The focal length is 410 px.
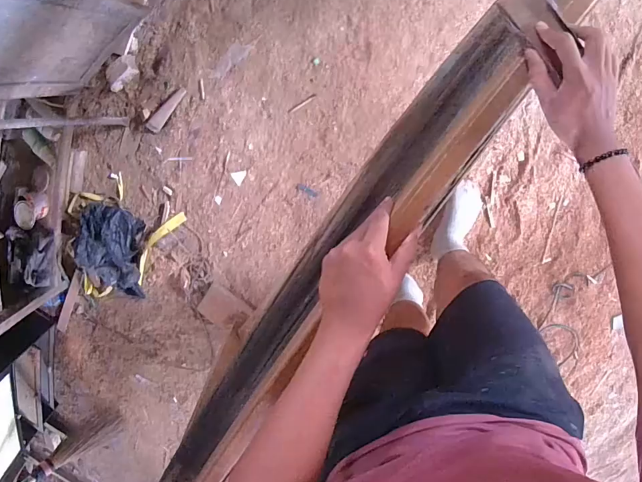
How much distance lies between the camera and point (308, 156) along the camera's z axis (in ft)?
4.139

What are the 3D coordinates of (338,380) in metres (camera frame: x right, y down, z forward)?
(0.016, 0.150, 0.430)

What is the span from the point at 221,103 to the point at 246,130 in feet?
0.394

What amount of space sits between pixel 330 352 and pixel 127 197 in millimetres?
1206

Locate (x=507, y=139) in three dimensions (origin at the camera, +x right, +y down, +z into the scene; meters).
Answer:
(0.562, -0.322, 1.153)

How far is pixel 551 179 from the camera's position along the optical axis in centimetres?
115.5

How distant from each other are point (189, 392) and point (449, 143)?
4.948 ft

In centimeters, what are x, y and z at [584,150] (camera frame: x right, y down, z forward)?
(27.9, -10.4, 37.2)

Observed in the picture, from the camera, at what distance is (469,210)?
3.884 ft

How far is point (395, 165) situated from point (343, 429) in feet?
1.268

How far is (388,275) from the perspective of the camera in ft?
1.473

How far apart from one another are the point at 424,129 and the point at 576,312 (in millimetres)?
1116

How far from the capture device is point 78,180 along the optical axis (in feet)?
4.337

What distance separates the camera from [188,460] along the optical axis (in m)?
0.702

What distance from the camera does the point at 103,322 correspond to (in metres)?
1.526

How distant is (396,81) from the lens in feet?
3.727

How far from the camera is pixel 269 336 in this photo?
1.989 feet

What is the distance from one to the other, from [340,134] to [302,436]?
973 mm
